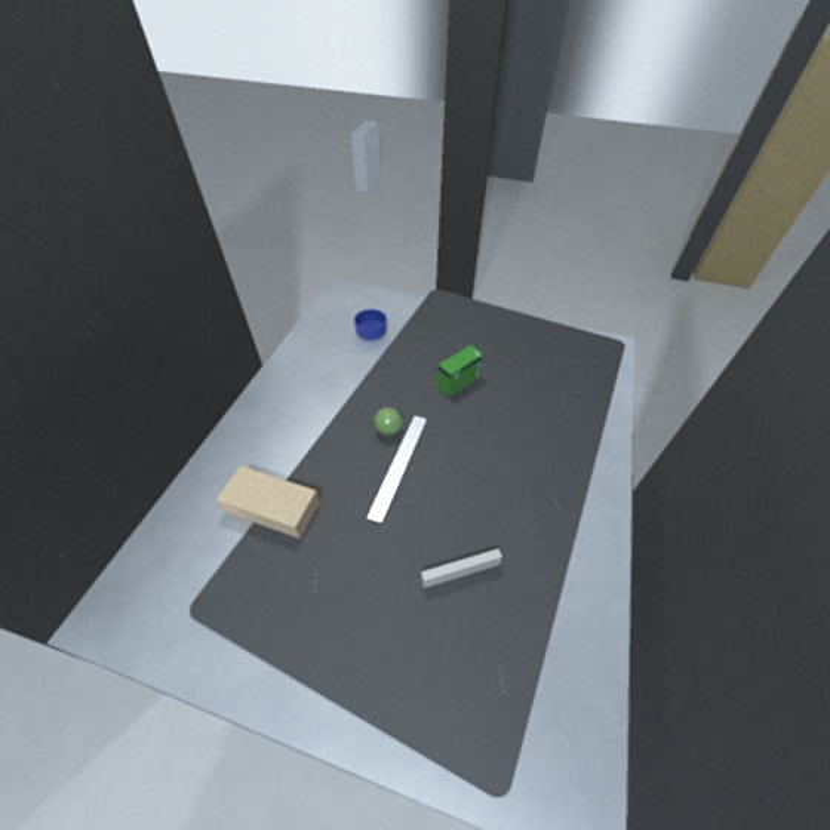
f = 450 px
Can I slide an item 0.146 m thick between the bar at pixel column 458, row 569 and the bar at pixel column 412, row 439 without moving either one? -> nope
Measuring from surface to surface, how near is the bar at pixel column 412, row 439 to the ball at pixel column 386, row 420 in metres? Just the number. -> 0.012
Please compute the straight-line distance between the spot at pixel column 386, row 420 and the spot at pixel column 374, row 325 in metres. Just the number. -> 0.256
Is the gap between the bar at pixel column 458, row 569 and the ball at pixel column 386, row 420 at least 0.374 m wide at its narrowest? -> nope
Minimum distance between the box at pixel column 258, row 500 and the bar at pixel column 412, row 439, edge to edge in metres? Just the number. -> 0.068
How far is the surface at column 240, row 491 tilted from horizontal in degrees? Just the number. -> 0
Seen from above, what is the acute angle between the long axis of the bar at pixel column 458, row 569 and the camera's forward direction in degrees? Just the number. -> 73
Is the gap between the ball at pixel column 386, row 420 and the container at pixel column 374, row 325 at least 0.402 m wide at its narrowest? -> nope
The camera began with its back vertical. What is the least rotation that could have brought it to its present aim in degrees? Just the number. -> 50
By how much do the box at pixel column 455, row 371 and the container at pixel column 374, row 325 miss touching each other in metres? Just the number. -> 0.154
